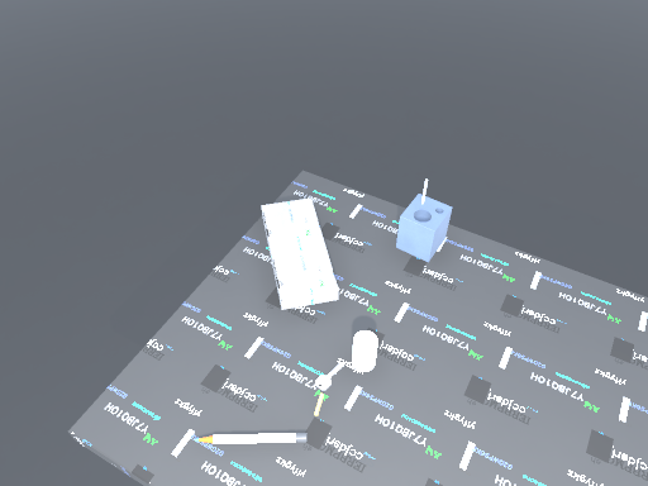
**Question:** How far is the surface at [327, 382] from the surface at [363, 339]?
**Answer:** 7.6 cm.

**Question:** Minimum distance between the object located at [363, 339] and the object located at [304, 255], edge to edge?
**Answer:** 9.2 cm.

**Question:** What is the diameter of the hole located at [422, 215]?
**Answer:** 2.7 cm.

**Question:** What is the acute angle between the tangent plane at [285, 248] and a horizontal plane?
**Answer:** 0°.

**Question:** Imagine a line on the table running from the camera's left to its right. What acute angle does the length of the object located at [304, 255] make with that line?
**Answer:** 78°.

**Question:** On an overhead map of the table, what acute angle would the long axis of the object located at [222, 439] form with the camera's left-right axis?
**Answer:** 1°.

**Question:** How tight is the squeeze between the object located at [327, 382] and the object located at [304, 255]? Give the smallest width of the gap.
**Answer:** 10.3 cm.

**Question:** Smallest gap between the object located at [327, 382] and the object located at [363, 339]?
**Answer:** 1.0 cm.

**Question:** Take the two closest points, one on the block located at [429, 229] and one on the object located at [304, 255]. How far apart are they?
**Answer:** 11.4 cm.

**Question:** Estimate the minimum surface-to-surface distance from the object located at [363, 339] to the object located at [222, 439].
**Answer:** 11.0 cm.

